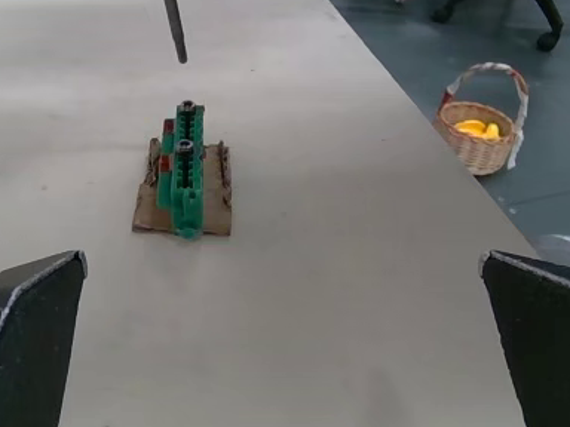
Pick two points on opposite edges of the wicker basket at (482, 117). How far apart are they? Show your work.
True size ≈ 18.6 cm
Opposite edges: (438, 110), (523, 125)
Apparent size = √((523 - 438)² + (125 - 110)²) = 86 px
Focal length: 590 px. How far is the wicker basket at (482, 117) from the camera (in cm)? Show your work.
Distance = focal length × true size / apparent size = 590 × 18.6 / 86 = 127.6 cm
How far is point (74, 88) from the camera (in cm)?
21.3
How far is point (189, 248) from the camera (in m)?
0.157
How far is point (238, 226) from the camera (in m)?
0.164
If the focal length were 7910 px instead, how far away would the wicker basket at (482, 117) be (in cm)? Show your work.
Distance = focal length × true size / apparent size = 7910 × 18.6 / 86 = 1710.8 cm
